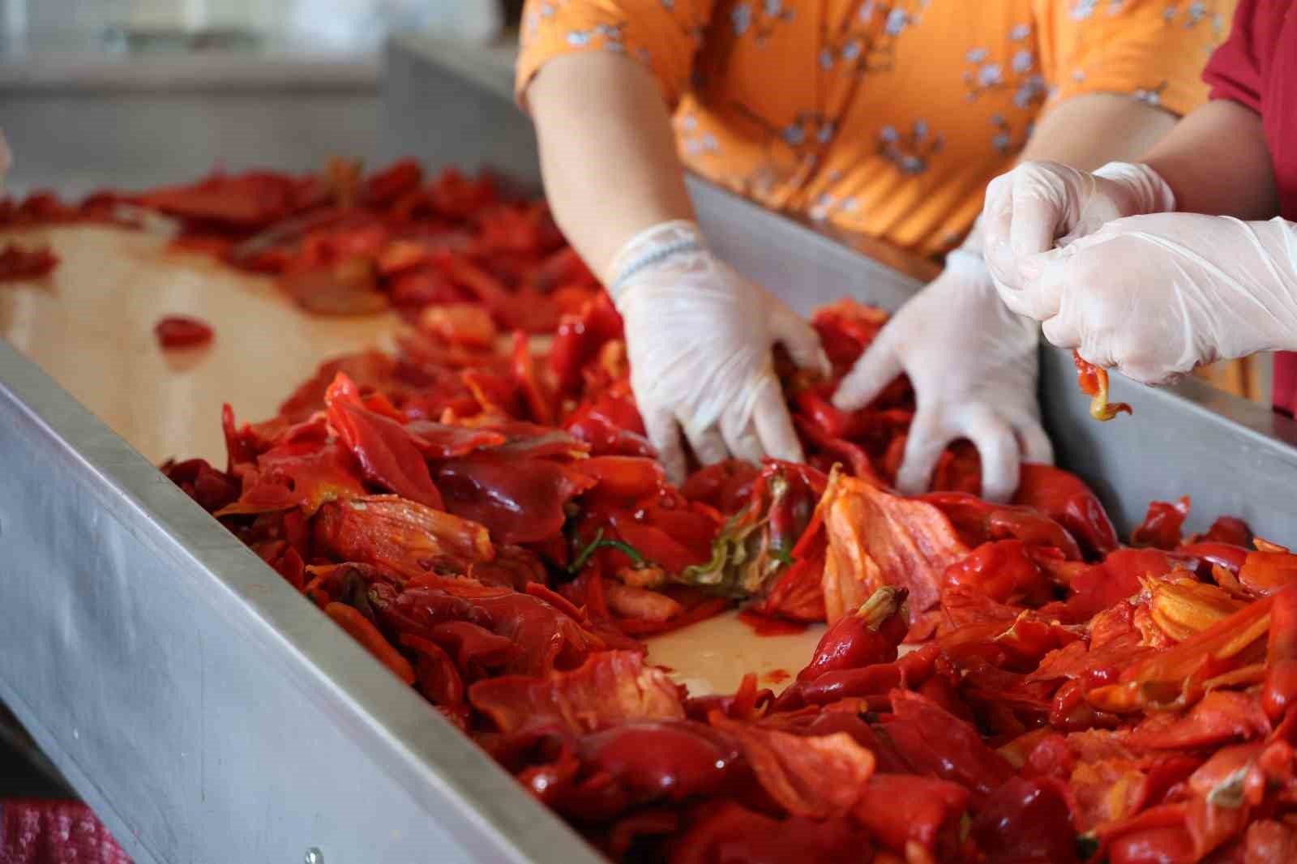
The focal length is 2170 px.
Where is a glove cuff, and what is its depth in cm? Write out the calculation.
Pixel: (652, 250)
Edges: (609, 278), (697, 224)
Apparent size = sqrt((697 - 609)^2 + (278 - 224)^2) = 103 px
Actual size: about 6.9 cm
Distance = focal length * actual size / apparent size = 2170 * 6.9 / 103 = 145.4 cm
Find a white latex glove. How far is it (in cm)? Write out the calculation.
Pixel: (704, 350)
Edges: (648, 231), (759, 459)
Apparent size = sqrt((759 - 648)^2 + (459 - 231)^2) = 254 px
Actual size: about 16.7 cm
Distance = focal length * actual size / apparent size = 2170 * 16.7 / 254 = 142.7 cm
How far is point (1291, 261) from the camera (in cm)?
114.5
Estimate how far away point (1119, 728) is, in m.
1.089
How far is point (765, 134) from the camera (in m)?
1.774
